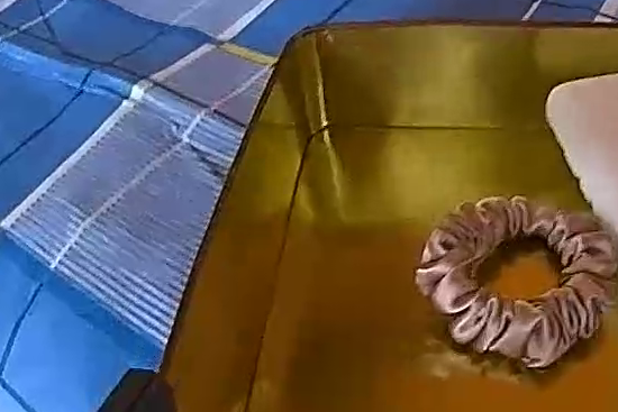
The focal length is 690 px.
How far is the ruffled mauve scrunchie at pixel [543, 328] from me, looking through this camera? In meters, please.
0.194 m.
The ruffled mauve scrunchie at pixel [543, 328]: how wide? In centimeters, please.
5.8 cm.
